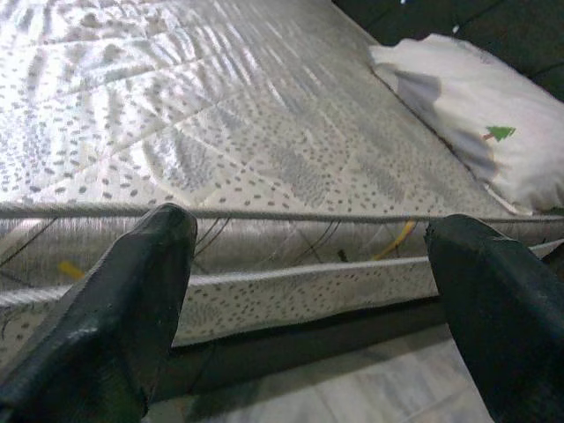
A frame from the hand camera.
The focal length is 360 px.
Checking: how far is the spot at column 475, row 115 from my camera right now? 75.5 centimetres
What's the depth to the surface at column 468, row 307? 8.1 centimetres
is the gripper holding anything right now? no, nothing
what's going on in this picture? a gripper with two dark fingers is open in front of the side of a bed with a shiny, patterned mattress.
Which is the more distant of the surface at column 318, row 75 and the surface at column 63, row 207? the surface at column 318, row 75
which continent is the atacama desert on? the atacama desert is in south america.
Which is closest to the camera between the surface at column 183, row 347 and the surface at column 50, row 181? the surface at column 50, row 181
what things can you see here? a patterned mattress, a white pillow-like item with a green tree print, a dark padded headboard, a pale floor and two dark gripper fingers.
